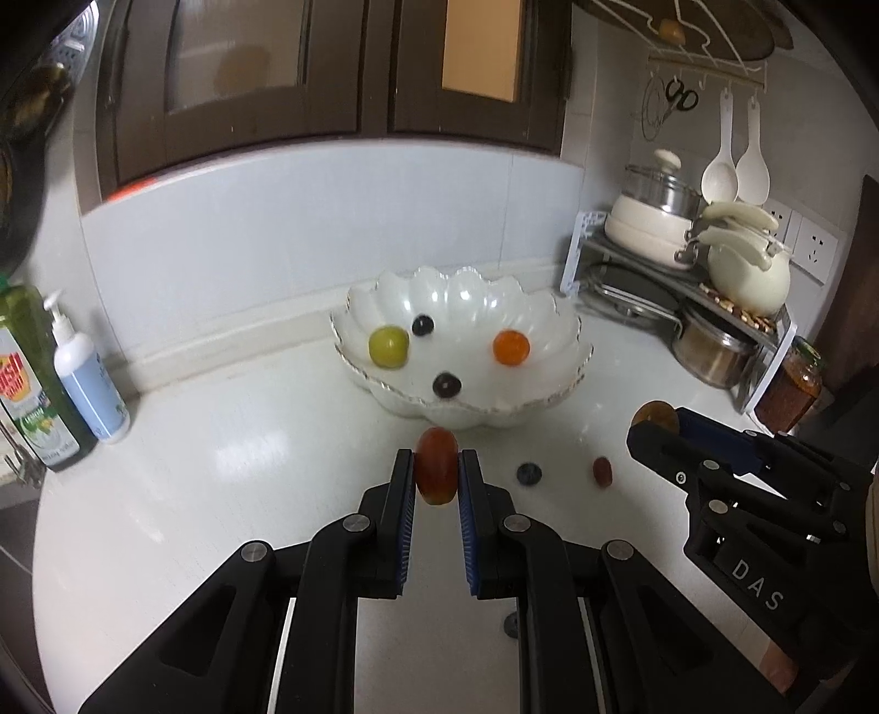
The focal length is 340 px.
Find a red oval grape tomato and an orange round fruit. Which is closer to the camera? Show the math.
Red oval grape tomato: at (437, 467), depth ≈ 11.5 cm
Orange round fruit: at (511, 347), depth ≈ 38.8 cm
Compare the depths: 11.5 < 38.8
Answer: red oval grape tomato
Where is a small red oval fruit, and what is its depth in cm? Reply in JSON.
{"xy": [602, 471], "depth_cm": 27.8}
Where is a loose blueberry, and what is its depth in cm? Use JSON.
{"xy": [529, 474], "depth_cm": 27.7}
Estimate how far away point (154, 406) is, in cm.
31.1
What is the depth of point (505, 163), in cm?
43.2
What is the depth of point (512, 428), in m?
0.336
